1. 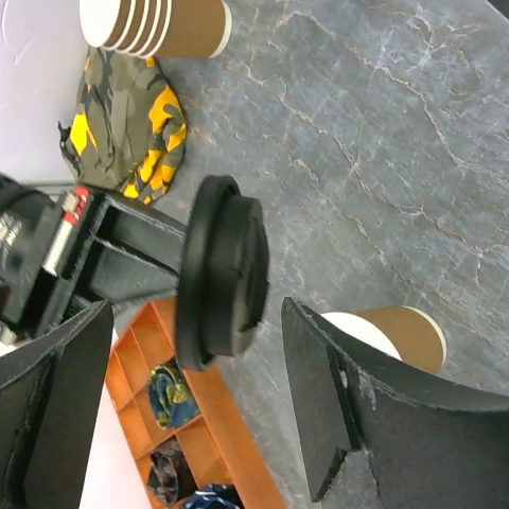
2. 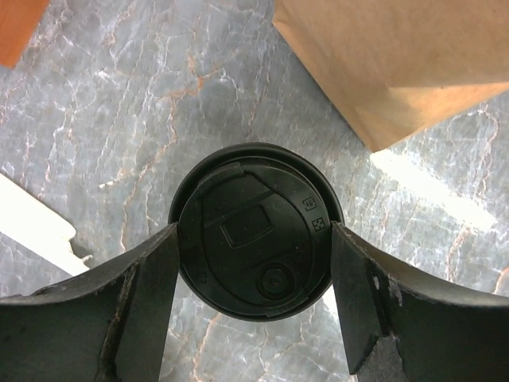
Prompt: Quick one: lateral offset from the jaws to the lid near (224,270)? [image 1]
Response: Around 1.0 centimetres to the right.

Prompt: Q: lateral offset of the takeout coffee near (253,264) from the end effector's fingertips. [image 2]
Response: 0.1 centimetres to the left or so.

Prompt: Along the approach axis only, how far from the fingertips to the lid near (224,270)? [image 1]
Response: 1.1 centimetres ahead.

